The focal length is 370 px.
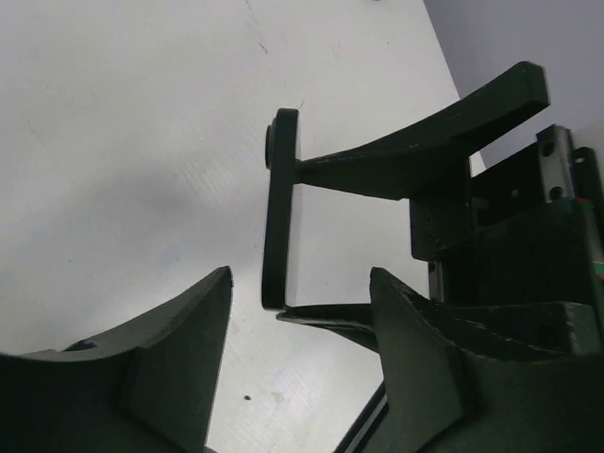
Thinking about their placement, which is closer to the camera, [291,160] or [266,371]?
[291,160]

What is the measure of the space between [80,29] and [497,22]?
0.530 meters

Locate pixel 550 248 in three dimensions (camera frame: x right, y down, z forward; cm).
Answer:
(9.6, 0.6, 14.3)

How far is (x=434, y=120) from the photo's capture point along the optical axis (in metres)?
0.178

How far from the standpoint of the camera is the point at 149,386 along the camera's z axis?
7.0 centimetres

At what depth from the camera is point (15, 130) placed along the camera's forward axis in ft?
0.848

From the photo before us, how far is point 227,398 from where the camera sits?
35.8cm

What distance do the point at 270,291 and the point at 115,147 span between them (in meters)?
0.242

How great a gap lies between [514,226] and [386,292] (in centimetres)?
8.1

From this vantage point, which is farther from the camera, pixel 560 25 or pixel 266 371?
pixel 560 25

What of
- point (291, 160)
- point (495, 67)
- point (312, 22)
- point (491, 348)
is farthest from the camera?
point (495, 67)

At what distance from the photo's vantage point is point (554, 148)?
0.155 m

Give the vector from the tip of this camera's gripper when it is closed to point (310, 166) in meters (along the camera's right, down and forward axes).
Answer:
(0.005, -0.052, 0.048)

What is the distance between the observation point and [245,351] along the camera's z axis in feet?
1.211

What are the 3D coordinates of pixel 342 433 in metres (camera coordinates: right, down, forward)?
(0.046, 0.244, 0.446)

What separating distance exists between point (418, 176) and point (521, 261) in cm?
7.0

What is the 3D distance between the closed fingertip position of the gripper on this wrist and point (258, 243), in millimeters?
230

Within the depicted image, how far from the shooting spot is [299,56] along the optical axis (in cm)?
40.0

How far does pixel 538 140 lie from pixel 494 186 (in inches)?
1.22

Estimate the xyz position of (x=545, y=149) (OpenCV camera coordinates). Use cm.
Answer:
(10.5, -3.6, 16.0)

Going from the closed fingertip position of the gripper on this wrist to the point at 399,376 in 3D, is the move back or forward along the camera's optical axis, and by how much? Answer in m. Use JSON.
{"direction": "back", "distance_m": 0.050}

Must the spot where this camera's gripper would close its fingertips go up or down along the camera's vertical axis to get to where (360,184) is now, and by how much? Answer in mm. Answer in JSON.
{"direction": "up", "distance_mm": 45}

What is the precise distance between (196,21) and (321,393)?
0.406 m

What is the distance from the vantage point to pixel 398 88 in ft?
1.629

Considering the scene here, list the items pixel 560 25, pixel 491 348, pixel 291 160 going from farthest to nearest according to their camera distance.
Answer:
1. pixel 560 25
2. pixel 291 160
3. pixel 491 348

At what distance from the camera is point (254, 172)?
1.217 ft

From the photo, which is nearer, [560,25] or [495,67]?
[560,25]
